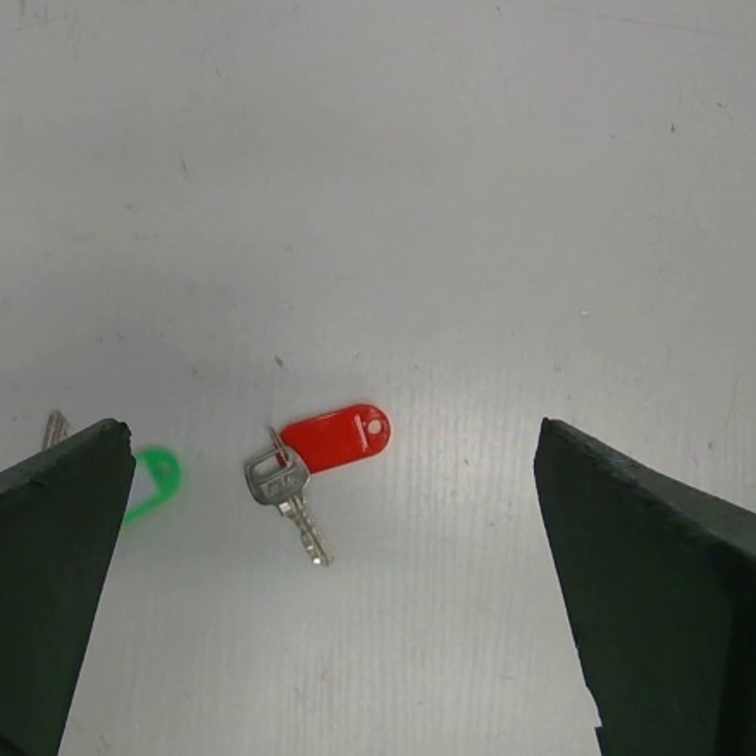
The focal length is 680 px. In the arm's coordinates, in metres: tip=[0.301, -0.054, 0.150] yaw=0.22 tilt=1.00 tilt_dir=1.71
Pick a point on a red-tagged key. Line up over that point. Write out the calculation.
Red-tagged key: at (355, 433)
Going straight down, the gripper lands at: (297, 429)
Offset right in the picture ≈ 0.024 m
Offset up in the picture ≈ -0.001 m
Picture right, in the arm's axes = (cos(yaw), sin(yaw)) = (cos(0.22), sin(0.22)) = (0.976, 0.218)
Picture up, in the arm's axes = (-sin(yaw), cos(yaw)) = (-0.218, 0.976)
Move = offset right · picture right + offset up · picture up = 0.024 · (0.976, 0.218) + (-0.001) · (-0.218, 0.976) = (0.024, 0.004) m
Goal = tip + move = (0.301, -0.054) + (0.024, 0.004) = (0.325, -0.050) m
Distance to move = √(0.024² + 0.004²) = 0.024 m
Lined up already (within 0.02 m)? 0.024 ≥ 0.02, so no
